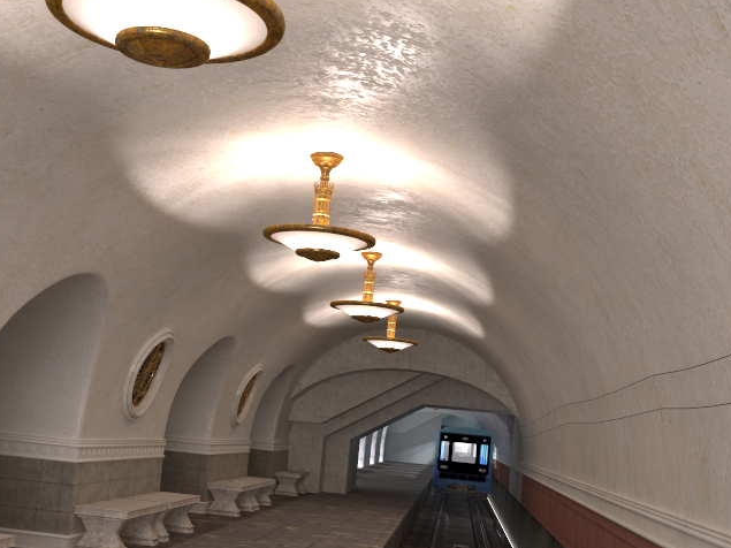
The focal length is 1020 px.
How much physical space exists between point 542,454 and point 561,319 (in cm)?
811

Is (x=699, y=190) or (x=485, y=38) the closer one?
(x=699, y=190)

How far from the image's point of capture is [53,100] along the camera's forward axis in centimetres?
668

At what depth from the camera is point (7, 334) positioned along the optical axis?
10.8 metres

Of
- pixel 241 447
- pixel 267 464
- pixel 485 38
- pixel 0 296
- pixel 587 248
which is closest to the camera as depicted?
pixel 485 38

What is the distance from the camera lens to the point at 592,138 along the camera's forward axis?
223 inches

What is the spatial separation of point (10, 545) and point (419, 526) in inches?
899

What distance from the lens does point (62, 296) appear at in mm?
10381

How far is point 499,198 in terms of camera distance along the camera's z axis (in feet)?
28.0

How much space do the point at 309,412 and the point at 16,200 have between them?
17116mm

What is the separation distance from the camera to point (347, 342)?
23412 millimetres

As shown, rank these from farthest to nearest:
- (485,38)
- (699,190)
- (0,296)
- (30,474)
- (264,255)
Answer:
(264,255)
(30,474)
(0,296)
(485,38)
(699,190)

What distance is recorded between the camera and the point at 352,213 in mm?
11518

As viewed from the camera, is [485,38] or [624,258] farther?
[624,258]

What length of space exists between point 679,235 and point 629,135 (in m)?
0.63

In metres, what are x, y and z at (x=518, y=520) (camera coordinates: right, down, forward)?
(3.76, 6.08, 25.08)

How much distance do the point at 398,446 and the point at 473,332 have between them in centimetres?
4203

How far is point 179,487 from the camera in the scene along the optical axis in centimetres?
1666

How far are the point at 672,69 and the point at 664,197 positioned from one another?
1189mm

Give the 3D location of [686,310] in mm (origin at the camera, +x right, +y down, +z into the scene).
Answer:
(1820, 211, 5922)

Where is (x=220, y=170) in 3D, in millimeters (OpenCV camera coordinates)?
(-1314, -930, 9244)

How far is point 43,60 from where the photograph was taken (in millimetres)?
6164

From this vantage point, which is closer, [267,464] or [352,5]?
[352,5]
